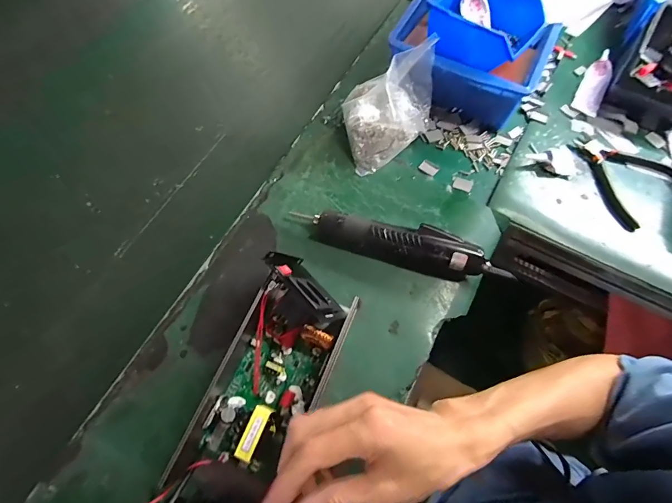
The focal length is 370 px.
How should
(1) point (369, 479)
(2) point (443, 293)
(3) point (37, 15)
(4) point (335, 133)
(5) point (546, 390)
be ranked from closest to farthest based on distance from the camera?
(1) point (369, 479)
(5) point (546, 390)
(2) point (443, 293)
(4) point (335, 133)
(3) point (37, 15)

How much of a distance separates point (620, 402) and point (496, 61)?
1.297 ft

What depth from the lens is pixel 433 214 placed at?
1.560ft

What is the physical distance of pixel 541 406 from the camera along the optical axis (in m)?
0.301

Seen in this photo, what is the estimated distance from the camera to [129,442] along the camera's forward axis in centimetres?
37.2

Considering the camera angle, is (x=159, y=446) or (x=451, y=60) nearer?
(x=159, y=446)

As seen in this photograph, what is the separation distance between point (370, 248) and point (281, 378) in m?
0.179

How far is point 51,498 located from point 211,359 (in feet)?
0.607

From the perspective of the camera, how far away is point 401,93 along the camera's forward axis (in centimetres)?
46.7

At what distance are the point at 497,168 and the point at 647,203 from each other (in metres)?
0.192

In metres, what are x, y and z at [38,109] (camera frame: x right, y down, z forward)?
(-0.772, -0.368, 0.953)

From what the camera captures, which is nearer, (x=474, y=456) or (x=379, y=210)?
(x=474, y=456)

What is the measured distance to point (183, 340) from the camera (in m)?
0.416

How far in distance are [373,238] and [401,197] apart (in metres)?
0.093

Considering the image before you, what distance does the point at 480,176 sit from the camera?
0.504m

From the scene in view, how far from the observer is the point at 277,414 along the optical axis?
375mm

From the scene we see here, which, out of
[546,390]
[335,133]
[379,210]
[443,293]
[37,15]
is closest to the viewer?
[546,390]

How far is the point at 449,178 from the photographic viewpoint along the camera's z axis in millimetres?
504

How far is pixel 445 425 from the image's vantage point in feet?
0.890

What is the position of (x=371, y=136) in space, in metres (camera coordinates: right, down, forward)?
(0.047, -0.151, 0.481)

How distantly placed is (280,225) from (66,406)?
12.71 inches

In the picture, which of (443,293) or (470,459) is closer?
(470,459)

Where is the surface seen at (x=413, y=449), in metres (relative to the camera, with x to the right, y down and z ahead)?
(0.051, 0.129, 0.240)
